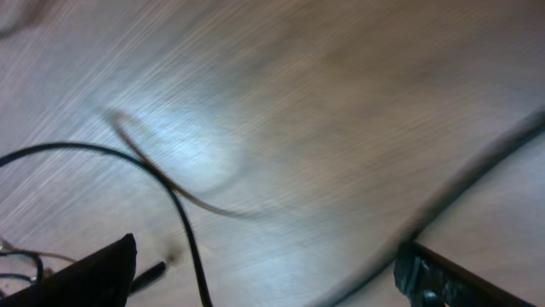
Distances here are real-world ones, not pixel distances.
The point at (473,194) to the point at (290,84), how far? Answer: The distance is about 13.2 centimeters.
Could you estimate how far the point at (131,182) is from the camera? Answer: I'd say 23.3 centimeters.
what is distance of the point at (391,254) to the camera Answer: Close to 19.9 centimeters.
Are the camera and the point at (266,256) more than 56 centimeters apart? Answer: nope
